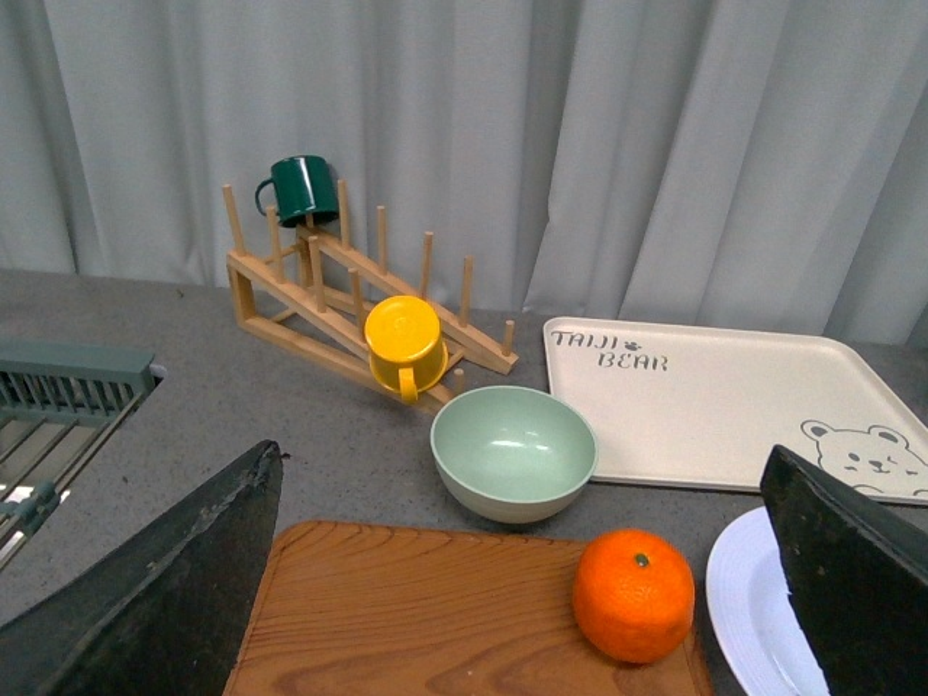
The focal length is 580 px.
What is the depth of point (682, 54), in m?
0.603
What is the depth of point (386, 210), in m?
0.714
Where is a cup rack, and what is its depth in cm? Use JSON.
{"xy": [340, 318], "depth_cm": 59.9}
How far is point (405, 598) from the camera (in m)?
0.399
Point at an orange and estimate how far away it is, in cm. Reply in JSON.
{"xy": [632, 580], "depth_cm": 34.5}
